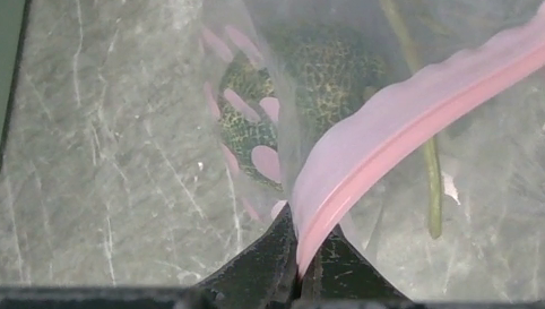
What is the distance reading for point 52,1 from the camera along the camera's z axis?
0.452m

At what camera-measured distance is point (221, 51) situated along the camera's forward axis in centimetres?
41.0

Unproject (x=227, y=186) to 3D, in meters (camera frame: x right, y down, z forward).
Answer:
(-0.038, 0.028, 0.438)

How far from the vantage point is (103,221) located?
0.484 meters

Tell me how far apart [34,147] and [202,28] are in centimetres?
20.8

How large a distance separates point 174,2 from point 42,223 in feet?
0.840

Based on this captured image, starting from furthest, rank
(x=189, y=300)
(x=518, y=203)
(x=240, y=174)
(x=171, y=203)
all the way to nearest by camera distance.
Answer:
(x=171, y=203), (x=240, y=174), (x=518, y=203), (x=189, y=300)

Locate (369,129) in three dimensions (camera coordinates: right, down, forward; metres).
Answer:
(0.021, -0.005, 0.106)

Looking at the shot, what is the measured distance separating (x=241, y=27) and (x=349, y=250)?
0.325 metres

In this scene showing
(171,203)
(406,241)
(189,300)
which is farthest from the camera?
(171,203)

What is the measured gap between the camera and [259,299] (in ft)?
0.249

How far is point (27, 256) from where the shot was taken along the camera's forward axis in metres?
0.520

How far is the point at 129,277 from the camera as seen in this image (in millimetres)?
488

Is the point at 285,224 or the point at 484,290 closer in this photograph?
the point at 285,224

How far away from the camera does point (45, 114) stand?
47.9 centimetres

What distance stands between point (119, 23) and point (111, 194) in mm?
156

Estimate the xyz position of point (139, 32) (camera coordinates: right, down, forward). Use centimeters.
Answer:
(-11.2, -10.5, 43.3)

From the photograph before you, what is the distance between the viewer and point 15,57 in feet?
1.531

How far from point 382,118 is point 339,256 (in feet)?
0.105

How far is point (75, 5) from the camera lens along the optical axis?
44.7 cm

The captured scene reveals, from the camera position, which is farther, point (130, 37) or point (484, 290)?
point (130, 37)

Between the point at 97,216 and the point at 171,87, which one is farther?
the point at 97,216

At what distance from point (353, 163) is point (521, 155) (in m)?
0.308
